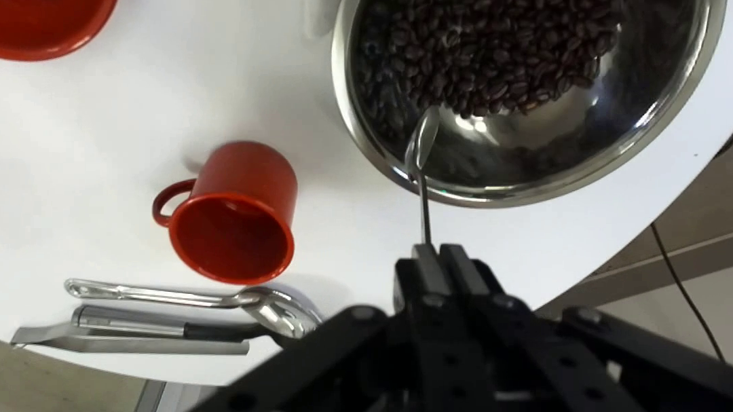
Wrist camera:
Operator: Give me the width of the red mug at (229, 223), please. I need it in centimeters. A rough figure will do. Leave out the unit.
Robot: 11
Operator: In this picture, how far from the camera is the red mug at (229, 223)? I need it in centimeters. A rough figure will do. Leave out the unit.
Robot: 41
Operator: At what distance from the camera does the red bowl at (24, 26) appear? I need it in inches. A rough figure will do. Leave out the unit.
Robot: 12
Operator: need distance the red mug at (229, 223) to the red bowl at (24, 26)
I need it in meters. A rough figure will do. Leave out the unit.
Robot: 0.19
